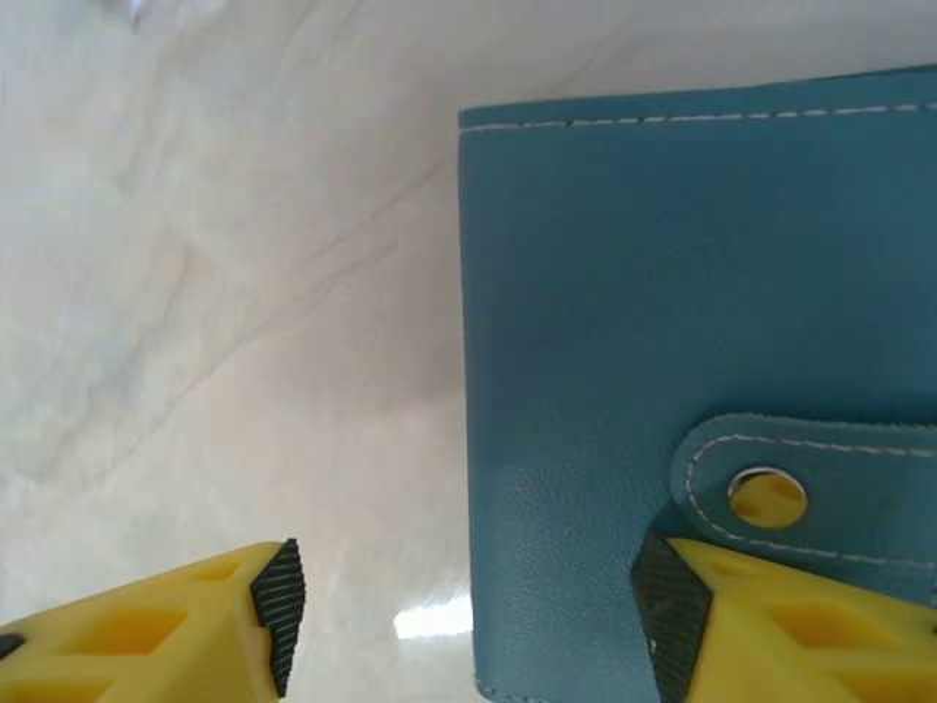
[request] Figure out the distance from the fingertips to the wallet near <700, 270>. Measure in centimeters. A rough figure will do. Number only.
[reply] 6
